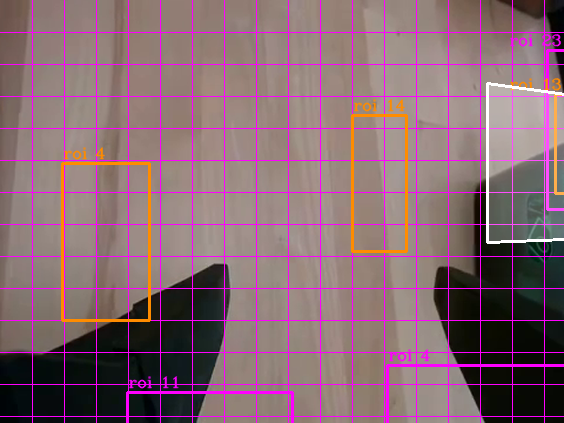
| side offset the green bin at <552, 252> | 17 centimeters to the right |
